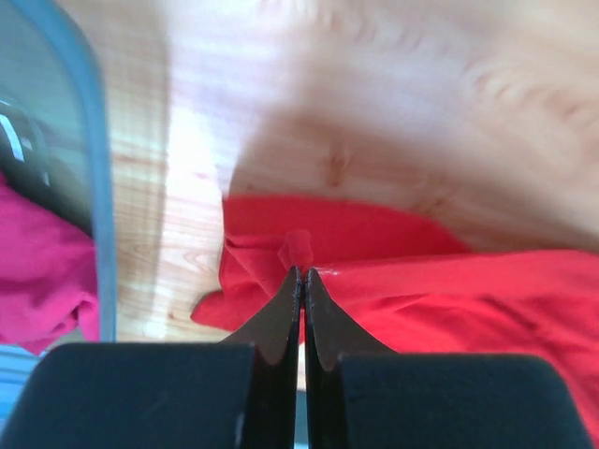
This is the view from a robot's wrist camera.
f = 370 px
(1) depth of point column 239, row 285
[centimeters] No need to be exact. Spell it out.
Solution: Thirty-three centimetres
(2) Find the distance between point column 255, row 68 and point column 239, row 285. [centimeters] No need to be exact. Spell it out.
Solution: Eighteen centimetres
(3) Of point column 156, row 295 and point column 92, row 38, which is a longer way from the camera?
Solution: Point column 156, row 295
(4) Please report the distance between the lens and point column 457, row 30. [centimeters] No need to be exact. Spell it out.
Solution: Twenty-three centimetres
(5) Point column 513, row 193 is how far from the camera? [centimeters] No need to be exact. Spell it out.
Solution: Twenty-nine centimetres
(6) Point column 457, row 30 and point column 92, row 38: distance? [centimeters] No need to be exact. Spell it out.
Solution: Twenty-three centimetres
(7) Depth-wise, which is further back, point column 370, row 350 or point column 255, row 68?
Solution: Point column 255, row 68
